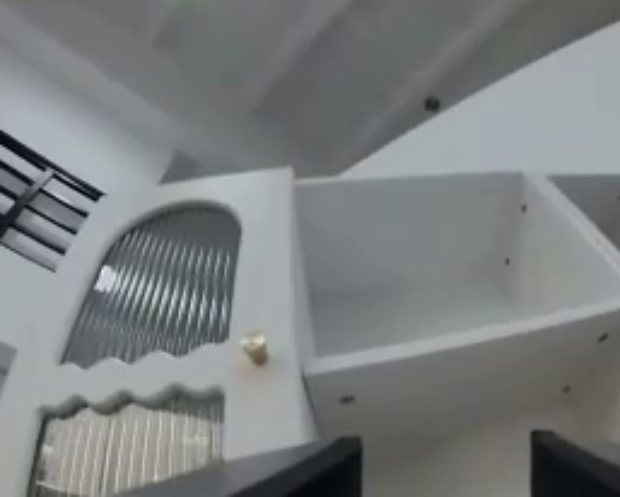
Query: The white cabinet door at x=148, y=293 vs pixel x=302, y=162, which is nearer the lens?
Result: white cabinet door at x=148, y=293
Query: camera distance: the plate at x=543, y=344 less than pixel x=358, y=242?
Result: not visible
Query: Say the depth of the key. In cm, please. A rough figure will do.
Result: no key in this image
